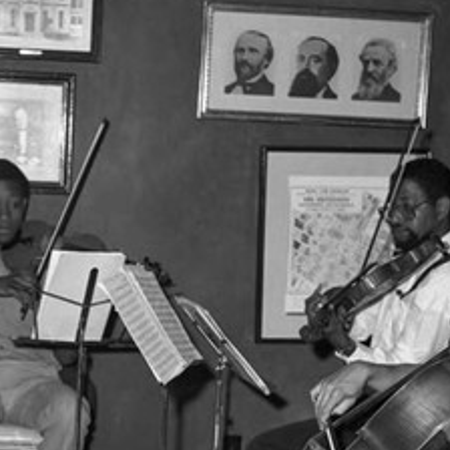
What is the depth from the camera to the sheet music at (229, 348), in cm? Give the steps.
Edge pixels: (181, 296), (264, 397)
Physical size across the view ~ 39.1 cm
Size in pixels = sqrt((264 - 181)**2 + (397 - 296)**2) = 131 px
Focal length ~ 1510 px
Distance = focal length * physical size / size in pixels = 1510 * 39.1 / 131 = 450.7 cm
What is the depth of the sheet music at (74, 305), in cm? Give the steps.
Edge pixels: (79, 250), (79, 343)
Physical size across the view ~ 30.4 cm
Size in pixels = 343 - 250 = 93 px
Distance = focal length * physical size / size in pixels = 1510 * 30.4 / 93 = 493.6 cm
